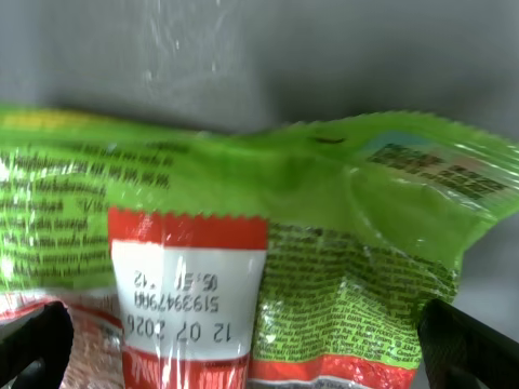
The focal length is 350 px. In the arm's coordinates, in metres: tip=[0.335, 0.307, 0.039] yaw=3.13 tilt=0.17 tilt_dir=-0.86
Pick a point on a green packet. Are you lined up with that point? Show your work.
Green packet: pixel (380, 189)
Going straight down, the gripper lands at: (244, 319)
Gap right in the image ≈ 0.034 m
Gap up in the image ≈ 0.034 m
Image right, in the arm's axes = (cos(yaw), sin(yaw)) = (cos(3.13), sin(3.13)) = (-1.000, 0.012)
Image up, in the arm's axes = (-sin(yaw), cos(yaw)) = (-0.012, -1.000)
Move = gap right * image right + gap up * image up = 0.034 * (-1.000, 0.012) + 0.034 * (-0.012, -1.000) = (-0.034, -0.034) m
Goal = tip + move = (0.335, 0.307) + (-0.034, -0.034) = (0.301, 0.273) m
Length of the move = sqrt((-0.034)^2 + (-0.034)^2) = 0.048 m
Lined up (within 0.02 m)? 0.048 >= 0.02, so no
